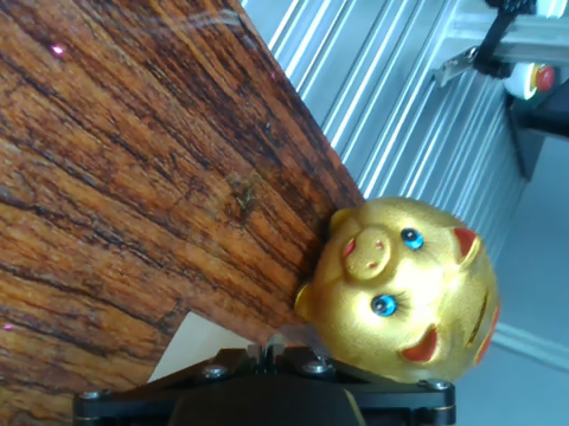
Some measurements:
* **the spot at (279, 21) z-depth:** 303 millimeters
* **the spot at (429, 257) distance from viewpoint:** 328 millimeters
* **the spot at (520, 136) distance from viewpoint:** 764 millimeters
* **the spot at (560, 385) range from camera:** 825 millimeters
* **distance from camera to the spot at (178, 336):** 296 millimeters
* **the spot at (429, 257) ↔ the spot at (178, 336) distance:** 156 millimeters
